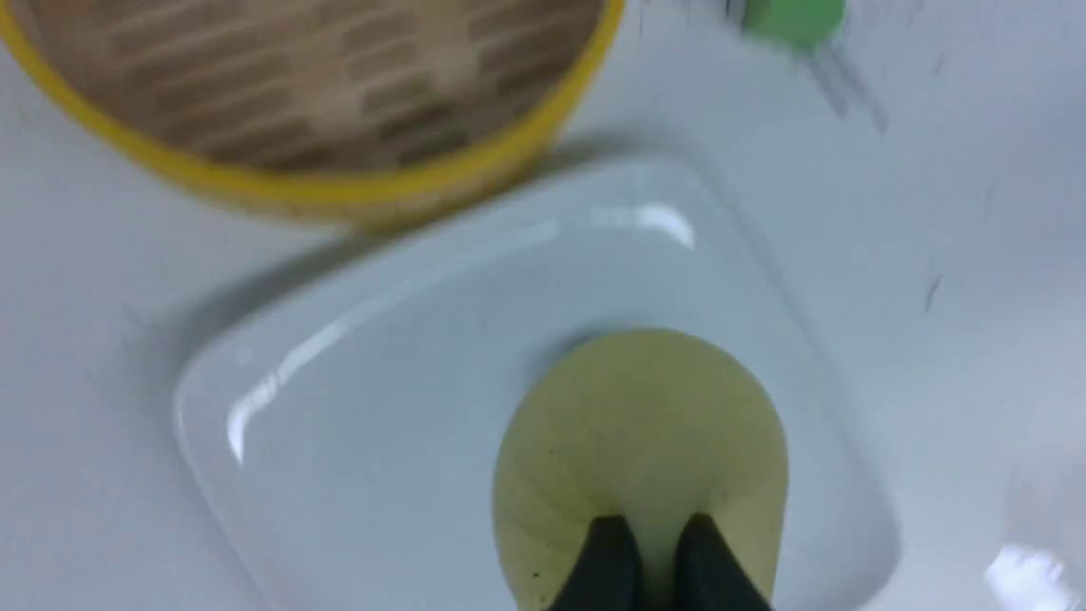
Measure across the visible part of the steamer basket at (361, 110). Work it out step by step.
True size ≈ 16.1 cm
Edges: (68, 112), (570, 112)
Size in the image = 570 − 68 = 502 px
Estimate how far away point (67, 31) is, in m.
0.300
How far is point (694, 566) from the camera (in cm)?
9.8
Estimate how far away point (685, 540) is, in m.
0.106
